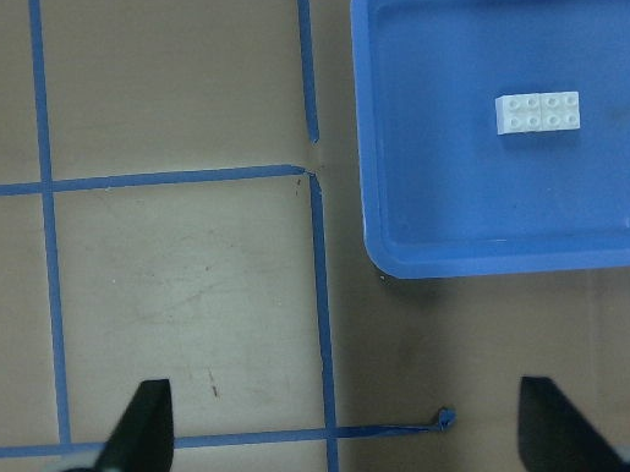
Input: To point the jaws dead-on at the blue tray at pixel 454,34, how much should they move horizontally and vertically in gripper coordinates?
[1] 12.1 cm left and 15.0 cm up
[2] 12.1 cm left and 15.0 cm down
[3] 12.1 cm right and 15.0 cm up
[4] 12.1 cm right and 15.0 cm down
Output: 3
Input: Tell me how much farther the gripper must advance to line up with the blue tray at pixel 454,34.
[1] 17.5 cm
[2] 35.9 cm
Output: 2
